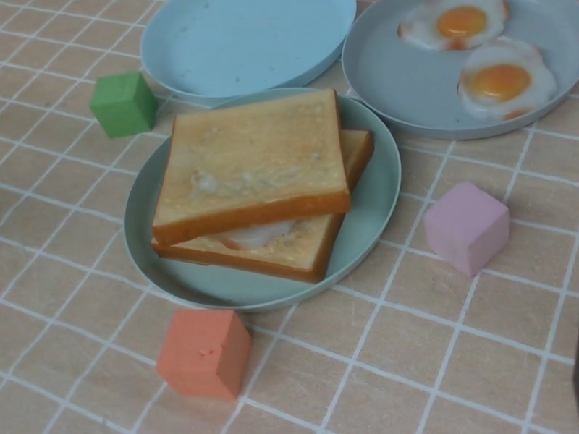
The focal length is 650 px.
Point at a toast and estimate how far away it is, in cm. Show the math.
Position in the image: (253, 167)
Opposite edges: (163, 182), (339, 151)
Size in the image = sqrt((339 - 163)**2 + (182 - 151)**2) = 179 px
Physical size ~ 11.3 cm
Depth = focal length * physical size / size in the image = 650 * 11.3 / 179 = 41.0 cm
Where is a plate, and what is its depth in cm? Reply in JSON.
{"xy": [402, 77], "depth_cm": 50.5}
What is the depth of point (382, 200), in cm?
42.5
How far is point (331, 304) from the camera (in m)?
0.387
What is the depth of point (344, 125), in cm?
47.6
